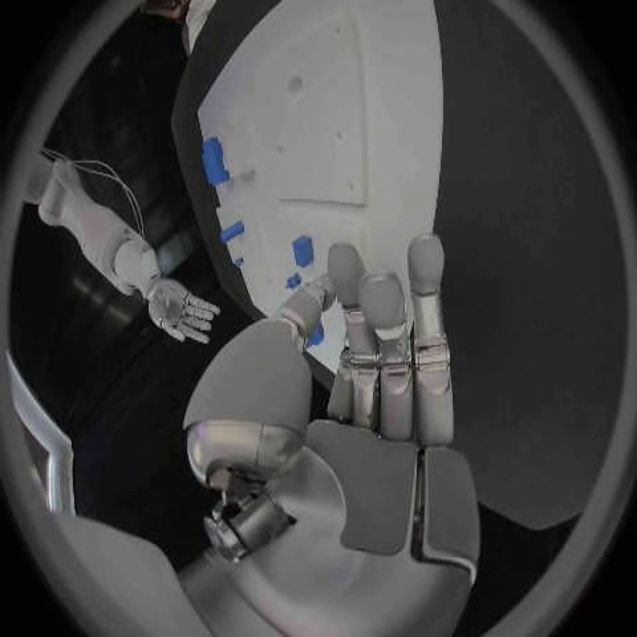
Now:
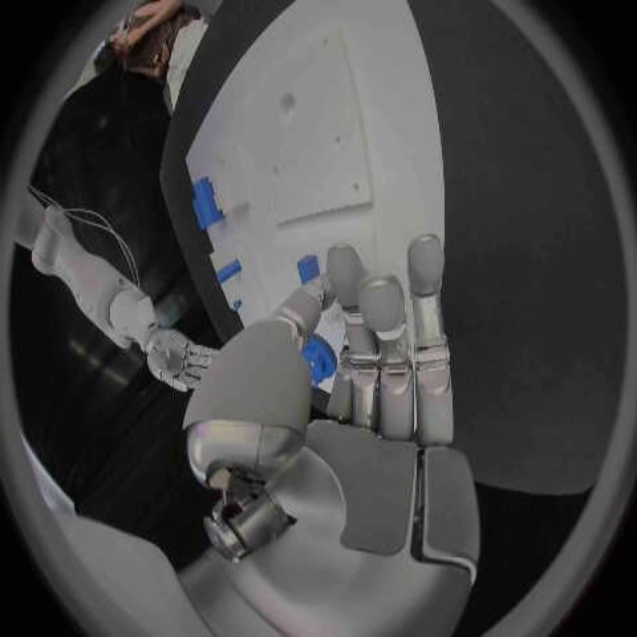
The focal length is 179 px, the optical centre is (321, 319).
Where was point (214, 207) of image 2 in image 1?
[222, 167]
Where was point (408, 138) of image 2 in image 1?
[409, 149]
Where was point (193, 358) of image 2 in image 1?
[191, 309]
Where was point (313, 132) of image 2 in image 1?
[318, 121]
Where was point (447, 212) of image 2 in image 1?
[438, 231]
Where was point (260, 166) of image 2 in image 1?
[267, 141]
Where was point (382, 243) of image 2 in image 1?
[372, 242]
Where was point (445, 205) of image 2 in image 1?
[436, 223]
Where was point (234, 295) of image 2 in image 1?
[236, 252]
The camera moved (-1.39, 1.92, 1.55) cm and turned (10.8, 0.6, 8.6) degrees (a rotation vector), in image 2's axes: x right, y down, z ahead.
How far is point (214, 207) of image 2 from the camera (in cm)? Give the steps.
In image 1: (222, 167)
Lens distortion: too large to triangulate
Estimated depth ≈ 21.6 cm
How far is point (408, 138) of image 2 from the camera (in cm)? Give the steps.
In image 1: (409, 149)
Lens distortion: too large to triangulate
Estimated depth ≈ 8.7 cm
